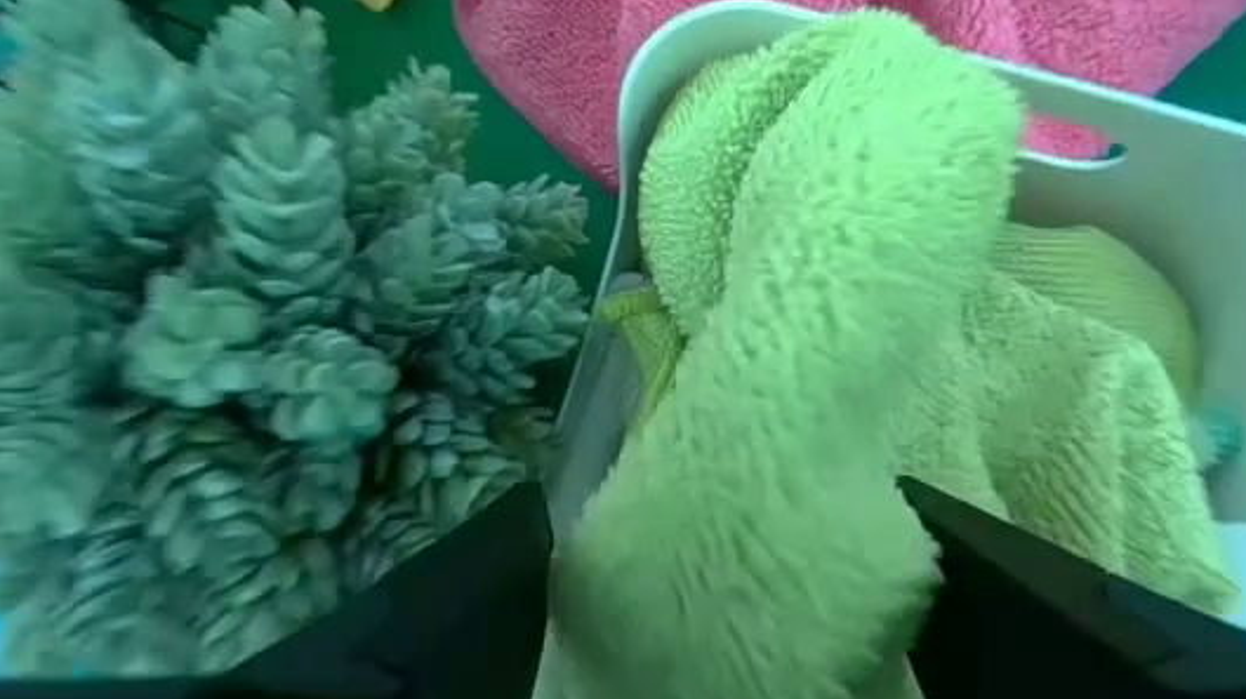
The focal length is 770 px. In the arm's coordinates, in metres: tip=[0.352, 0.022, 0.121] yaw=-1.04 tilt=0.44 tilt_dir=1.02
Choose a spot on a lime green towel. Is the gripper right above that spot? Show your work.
Lime green towel: at (792, 422)
Spot straight below the gripper: (710, 527)
Error right in the image ≈ 0.012 m
Error up in the image ≈ 0.015 m
Image right, in the arm's axes = (cos(yaw), sin(yaw)) = (cos(-1.04), sin(-1.04)) = (0.506, -0.862)
Image up, in the arm's axes = (-sin(yaw), cos(yaw)) = (0.862, 0.506)
Move = error right · image right + error up · image up = 0.012 · (0.506, -0.862) + 0.015 · (0.862, 0.506) = (0.019, -0.003) m
New position = tip + move = (0.352, 0.022) + (0.019, -0.003) = (0.371, 0.019) m
Length of the move = √(0.019² + (-0.003)²) = 0.019 m
Lined up (within 0.02 m)? 0.019 < 0.02, so yes
